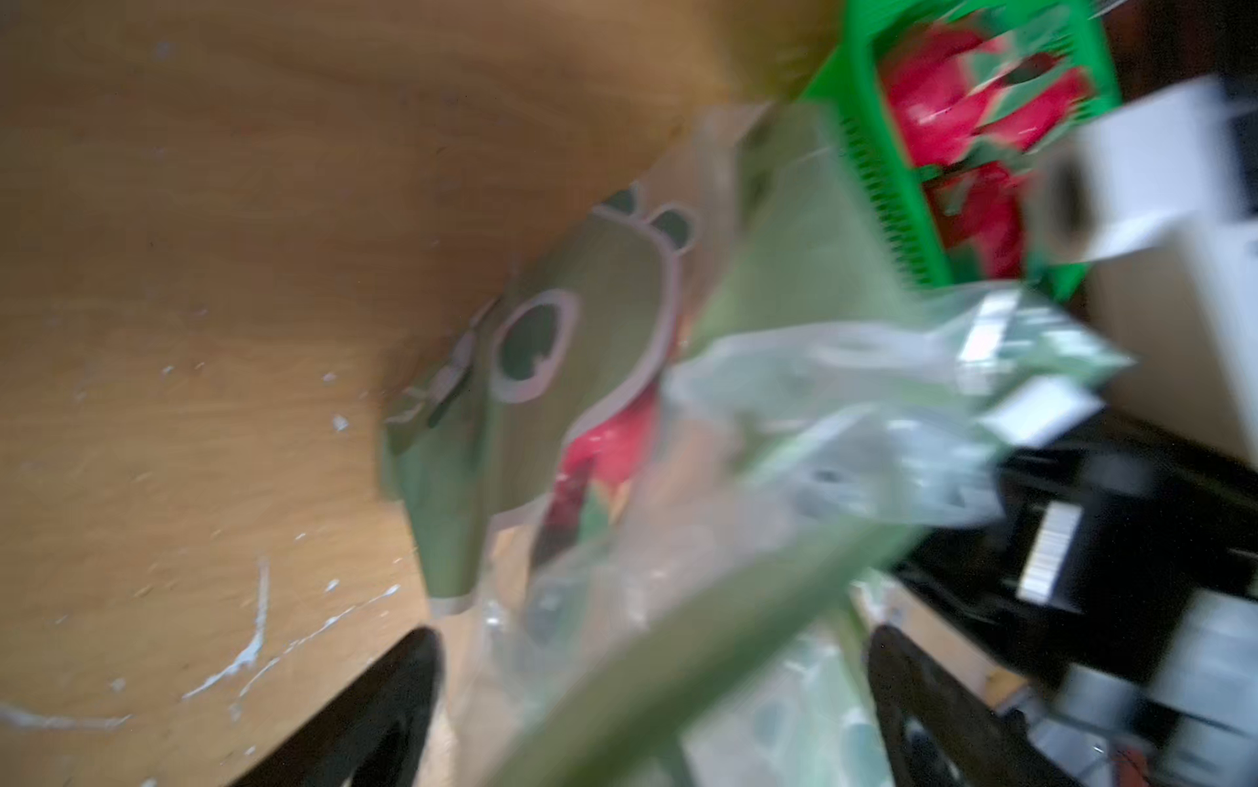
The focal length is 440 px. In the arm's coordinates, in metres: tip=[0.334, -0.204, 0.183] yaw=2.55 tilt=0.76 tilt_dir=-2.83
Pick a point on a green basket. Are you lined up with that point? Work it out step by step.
Green basket: at (845, 86)
Going straight down, the gripper lands at: (489, 526)
Error right in the picture ≈ 0.184 m
Error up in the picture ≈ 0.246 m
Picture right, in the arm's axes = (cos(yaw), sin(yaw)) = (cos(2.55), sin(2.55)) = (-0.830, 0.558)
Picture up, in the arm's axes = (-sin(yaw), cos(yaw)) = (-0.558, -0.830)
Move = error right × picture right + error up × picture up = 0.184 × (-0.830, 0.558) + 0.246 × (-0.558, -0.830) = (-0.290, -0.102) m
Goal = tip + move = (0.334, -0.204) + (-0.290, -0.102) = (0.044, -0.306) m
Length of the move = √((-0.290)² + (-0.102)²) = 0.307 m
Lined up (within 0.02 m)? 0.307 ≥ 0.02, so no
